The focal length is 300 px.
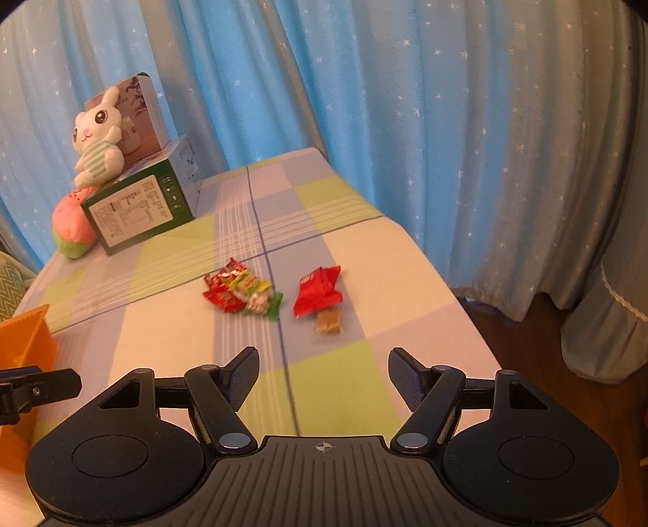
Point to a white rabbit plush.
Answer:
(97, 138)

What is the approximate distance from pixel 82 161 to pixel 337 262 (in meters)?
0.519

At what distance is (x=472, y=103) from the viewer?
64.6cm

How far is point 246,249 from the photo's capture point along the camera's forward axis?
405 millimetres

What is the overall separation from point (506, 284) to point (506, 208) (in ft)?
1.081

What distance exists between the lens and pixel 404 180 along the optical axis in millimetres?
783

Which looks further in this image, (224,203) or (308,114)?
(308,114)

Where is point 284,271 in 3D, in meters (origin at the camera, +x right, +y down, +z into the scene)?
(-0.046, -0.010, 0.357)

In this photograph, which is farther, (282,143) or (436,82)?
(282,143)

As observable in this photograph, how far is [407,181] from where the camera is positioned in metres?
0.781

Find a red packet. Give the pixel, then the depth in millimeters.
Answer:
(318, 292), 288 millimeters

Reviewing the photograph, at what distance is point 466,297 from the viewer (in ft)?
3.829

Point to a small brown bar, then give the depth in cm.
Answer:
[328,322], 27.5 cm

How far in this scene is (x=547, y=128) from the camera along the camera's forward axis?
1.973 ft

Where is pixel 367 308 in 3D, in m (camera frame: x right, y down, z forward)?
(0.043, 0.027, 0.294)

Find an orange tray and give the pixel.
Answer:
(24, 340)

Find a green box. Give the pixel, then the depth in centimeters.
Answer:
(137, 207), 46.1 centimeters

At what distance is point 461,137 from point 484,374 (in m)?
0.745

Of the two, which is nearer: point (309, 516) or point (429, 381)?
point (309, 516)

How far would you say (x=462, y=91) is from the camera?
2.042ft

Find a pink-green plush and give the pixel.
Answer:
[72, 231]

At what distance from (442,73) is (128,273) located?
2.675ft

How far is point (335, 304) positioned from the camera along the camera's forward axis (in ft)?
0.997
